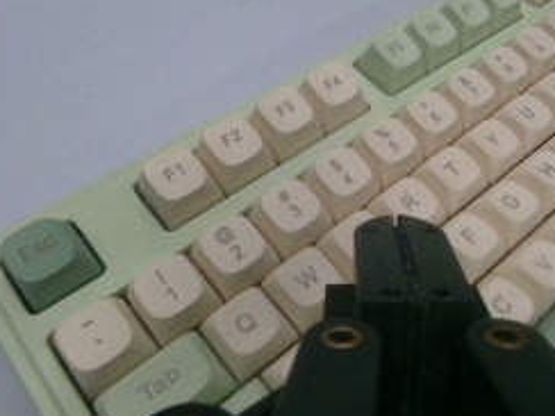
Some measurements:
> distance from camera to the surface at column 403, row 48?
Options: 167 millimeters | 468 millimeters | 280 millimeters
167 millimeters
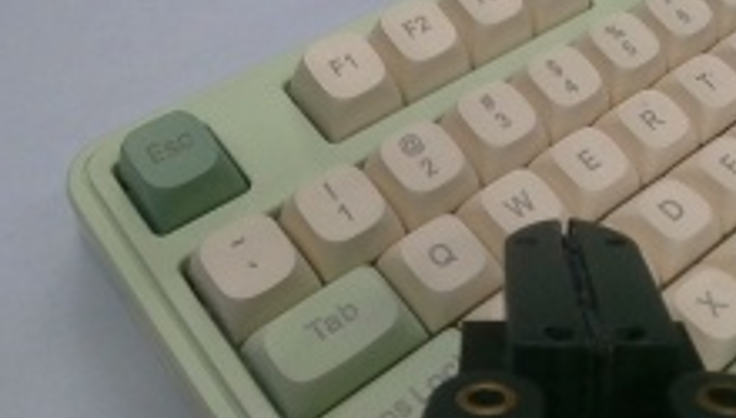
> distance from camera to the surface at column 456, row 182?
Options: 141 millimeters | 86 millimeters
141 millimeters
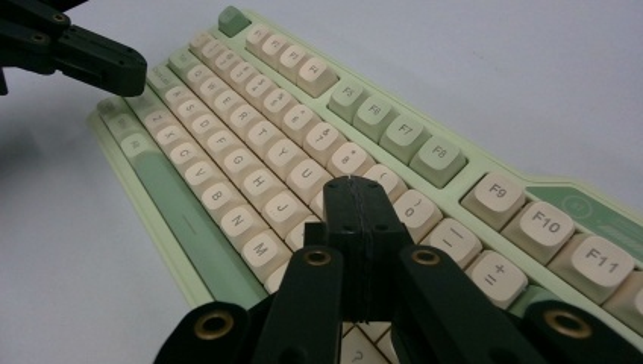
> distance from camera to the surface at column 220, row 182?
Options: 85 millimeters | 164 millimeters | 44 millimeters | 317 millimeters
164 millimeters
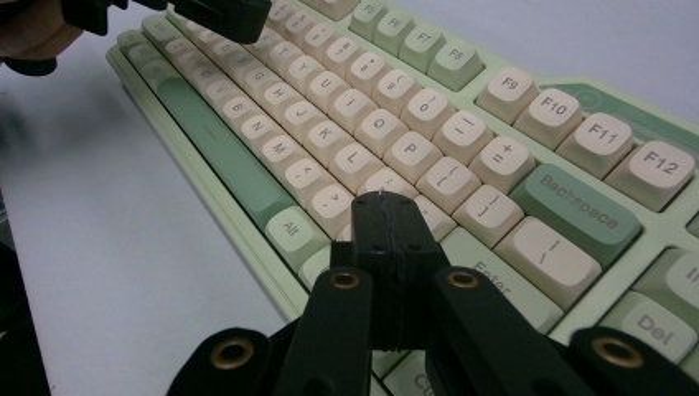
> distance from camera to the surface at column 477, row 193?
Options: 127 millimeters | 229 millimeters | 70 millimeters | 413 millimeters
127 millimeters
